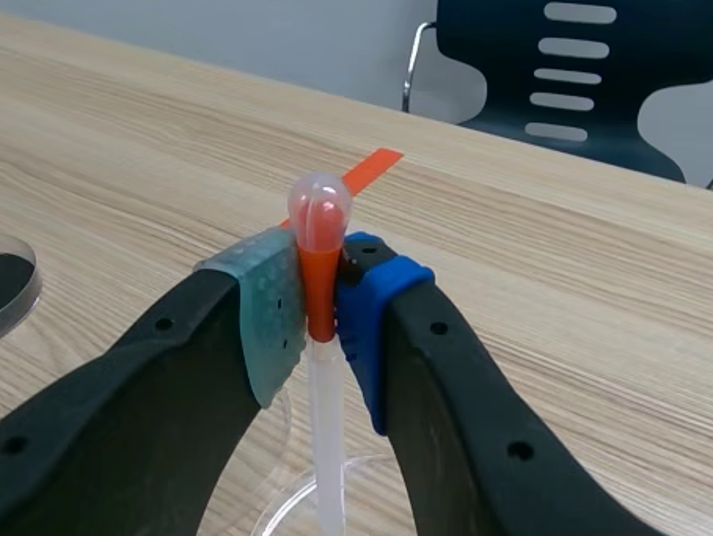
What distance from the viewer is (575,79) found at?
0.994m

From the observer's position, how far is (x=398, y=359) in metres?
0.093

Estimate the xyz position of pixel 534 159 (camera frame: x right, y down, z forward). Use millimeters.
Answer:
(125, -76, 425)

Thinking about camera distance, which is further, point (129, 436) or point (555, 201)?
point (555, 201)

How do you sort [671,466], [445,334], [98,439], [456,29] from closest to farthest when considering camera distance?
[98,439] < [445,334] < [671,466] < [456,29]

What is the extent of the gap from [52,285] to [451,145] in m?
0.273

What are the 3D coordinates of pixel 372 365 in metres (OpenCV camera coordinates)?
(0.003, 0.016, 0.103)

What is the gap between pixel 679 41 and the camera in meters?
0.871

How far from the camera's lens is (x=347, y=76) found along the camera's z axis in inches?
43.18

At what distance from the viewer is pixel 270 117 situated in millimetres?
480

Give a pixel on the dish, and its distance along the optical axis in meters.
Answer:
(278,532), 0.214 meters

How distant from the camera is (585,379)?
0.877ft

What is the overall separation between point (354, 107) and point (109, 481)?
0.452 meters

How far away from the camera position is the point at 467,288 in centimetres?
31.5

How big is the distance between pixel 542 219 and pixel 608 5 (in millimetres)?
696

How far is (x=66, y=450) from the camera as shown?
64 millimetres

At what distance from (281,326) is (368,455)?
5.46 inches

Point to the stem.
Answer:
(325, 453)

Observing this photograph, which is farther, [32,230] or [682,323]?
[32,230]
